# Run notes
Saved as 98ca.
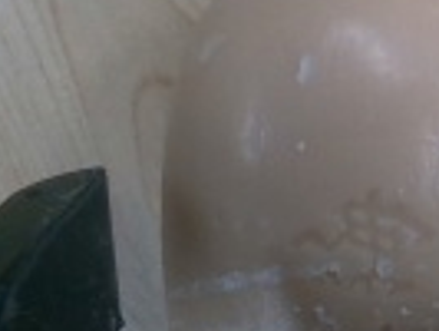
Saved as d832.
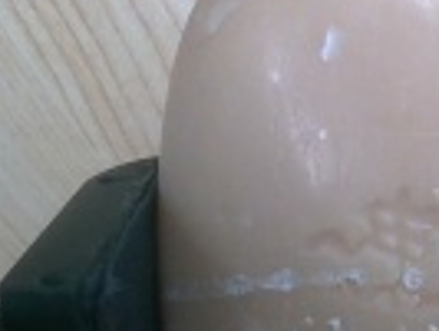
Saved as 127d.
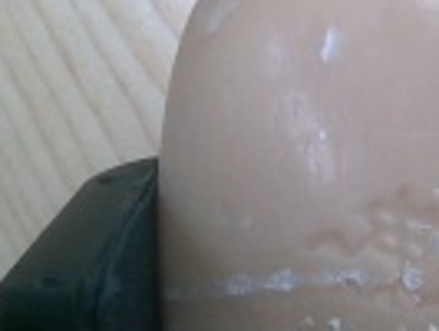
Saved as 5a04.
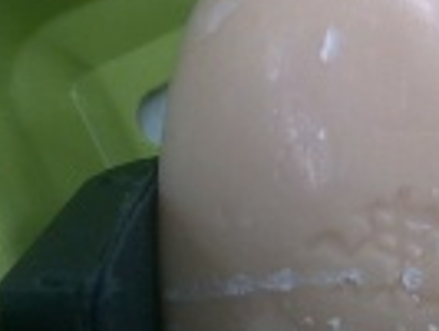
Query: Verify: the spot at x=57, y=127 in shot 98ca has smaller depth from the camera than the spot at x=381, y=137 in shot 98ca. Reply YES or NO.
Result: NO
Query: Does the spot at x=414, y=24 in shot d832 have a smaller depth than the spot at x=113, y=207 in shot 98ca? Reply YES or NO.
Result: YES
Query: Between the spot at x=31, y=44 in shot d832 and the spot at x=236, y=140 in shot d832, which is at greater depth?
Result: The spot at x=31, y=44 in shot d832
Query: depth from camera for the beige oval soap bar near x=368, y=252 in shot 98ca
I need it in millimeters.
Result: 78 mm
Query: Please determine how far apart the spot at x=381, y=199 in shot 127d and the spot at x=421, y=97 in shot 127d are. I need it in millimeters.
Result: 12 mm
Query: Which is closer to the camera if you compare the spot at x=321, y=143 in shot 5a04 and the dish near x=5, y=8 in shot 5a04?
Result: The spot at x=321, y=143 in shot 5a04
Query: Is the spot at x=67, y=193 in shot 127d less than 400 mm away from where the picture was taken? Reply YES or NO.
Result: YES
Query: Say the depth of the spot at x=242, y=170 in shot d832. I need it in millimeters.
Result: 82 mm
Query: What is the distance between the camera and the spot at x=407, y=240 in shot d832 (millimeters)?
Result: 76 mm
